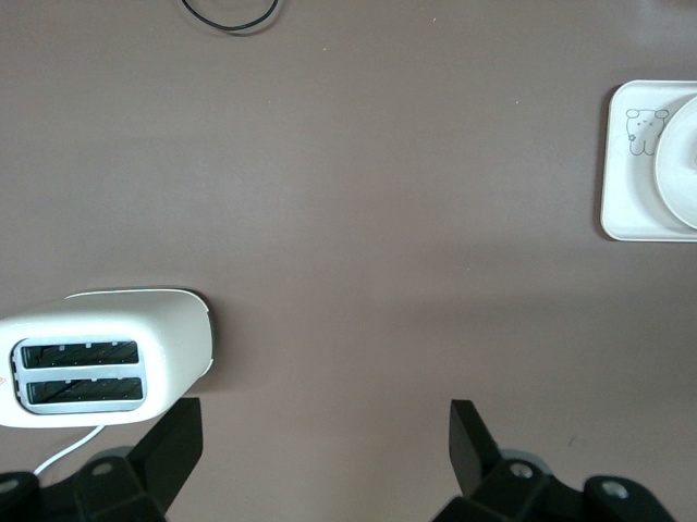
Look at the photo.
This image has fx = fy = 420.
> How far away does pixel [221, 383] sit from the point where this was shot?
Somewhere near 635 mm.
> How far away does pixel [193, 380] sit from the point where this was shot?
Somewhere near 558 mm.
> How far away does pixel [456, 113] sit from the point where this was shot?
Somewhere near 594 mm.
